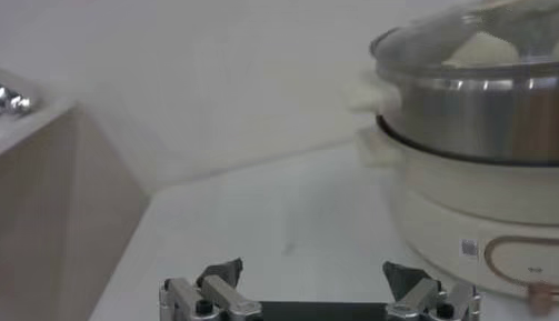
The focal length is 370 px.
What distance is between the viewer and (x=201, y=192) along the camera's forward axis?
2.182ft

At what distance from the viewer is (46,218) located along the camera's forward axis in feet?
2.572

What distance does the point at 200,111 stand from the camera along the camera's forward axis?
68.1 centimetres

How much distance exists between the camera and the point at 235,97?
0.669m

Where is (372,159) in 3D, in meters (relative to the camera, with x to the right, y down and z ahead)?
(0.094, -0.001, 0.362)

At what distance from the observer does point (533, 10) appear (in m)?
0.408

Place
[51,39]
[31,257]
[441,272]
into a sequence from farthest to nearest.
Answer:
[31,257] → [51,39] → [441,272]

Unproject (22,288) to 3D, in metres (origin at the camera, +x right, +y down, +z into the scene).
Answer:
(-0.598, 0.298, 0.868)

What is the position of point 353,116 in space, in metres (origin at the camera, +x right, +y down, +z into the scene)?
(0.140, -0.083, 0.685)

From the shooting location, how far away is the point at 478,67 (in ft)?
0.794

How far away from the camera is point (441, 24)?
0.426 metres

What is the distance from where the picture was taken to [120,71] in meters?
0.649

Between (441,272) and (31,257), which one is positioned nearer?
(441,272)

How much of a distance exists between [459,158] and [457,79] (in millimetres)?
64

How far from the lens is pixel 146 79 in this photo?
656mm

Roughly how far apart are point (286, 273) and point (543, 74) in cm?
32.4

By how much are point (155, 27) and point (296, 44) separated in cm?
23.2

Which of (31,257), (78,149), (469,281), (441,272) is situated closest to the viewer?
(469,281)

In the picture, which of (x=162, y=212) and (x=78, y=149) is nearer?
(x=162, y=212)

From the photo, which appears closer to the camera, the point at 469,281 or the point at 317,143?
the point at 469,281

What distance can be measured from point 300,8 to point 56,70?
0.427 metres

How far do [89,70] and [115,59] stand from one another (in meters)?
0.050

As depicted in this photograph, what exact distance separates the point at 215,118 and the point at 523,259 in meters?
0.535
